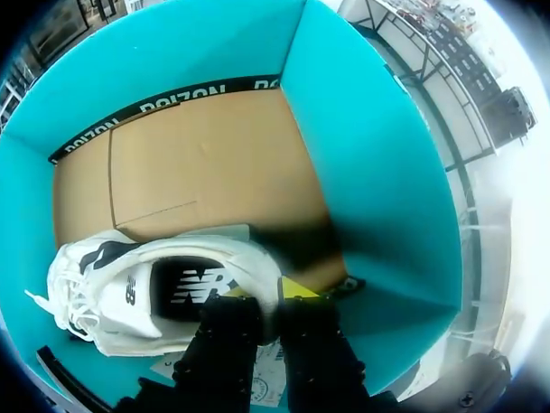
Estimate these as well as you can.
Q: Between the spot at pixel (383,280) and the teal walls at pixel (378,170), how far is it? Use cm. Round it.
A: 10 cm
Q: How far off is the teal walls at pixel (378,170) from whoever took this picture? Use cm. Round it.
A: 12 cm
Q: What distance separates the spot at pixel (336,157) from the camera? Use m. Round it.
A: 0.17 m
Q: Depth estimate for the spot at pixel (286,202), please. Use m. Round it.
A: 0.20 m
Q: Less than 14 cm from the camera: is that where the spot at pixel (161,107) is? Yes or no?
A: No
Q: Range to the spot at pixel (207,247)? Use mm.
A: 100 mm
